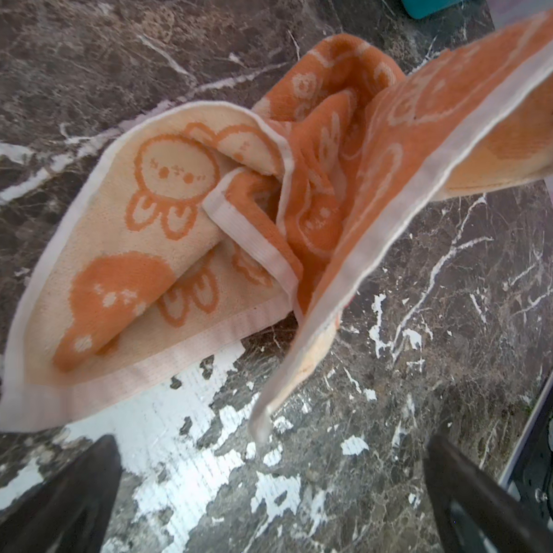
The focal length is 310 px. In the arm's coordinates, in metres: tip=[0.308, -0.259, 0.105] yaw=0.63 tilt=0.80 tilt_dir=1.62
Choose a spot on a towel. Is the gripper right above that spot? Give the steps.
Towel: pixel (232, 220)
Going straight down, the gripper lands at: (181, 399)
Gap right in the image ≈ 0.018 m
Gap up in the image ≈ 0.094 m
Image right, in the arm's axes = (cos(yaw), sin(yaw)) = (cos(0.63), sin(0.63)) = (0.808, 0.589)
Image up, in the arm's axes = (-sin(yaw), cos(yaw)) = (-0.589, 0.808)
Move = gap right × image right + gap up × image up = 0.018 × (0.808, 0.589) + 0.094 × (-0.589, 0.808) = (-0.041, 0.087) m
Goal = tip + move = (0.308, -0.259) + (-0.041, 0.087) = (0.267, -0.172) m
Distance to move = √((-0.041)² + 0.087²) = 0.096 m
Lined up (within 0.02 m)? 0.096 ≥ 0.02, so no
